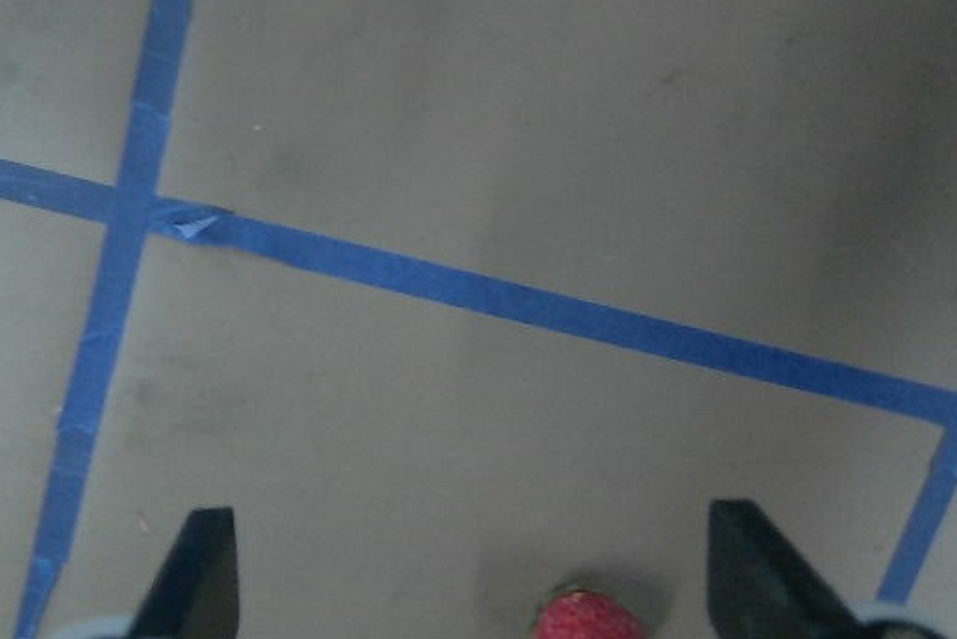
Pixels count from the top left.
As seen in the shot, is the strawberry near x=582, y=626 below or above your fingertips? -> below
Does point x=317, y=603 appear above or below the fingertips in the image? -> below
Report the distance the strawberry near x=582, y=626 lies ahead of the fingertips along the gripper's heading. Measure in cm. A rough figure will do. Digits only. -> 6
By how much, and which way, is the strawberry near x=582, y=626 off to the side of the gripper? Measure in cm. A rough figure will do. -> right by 3
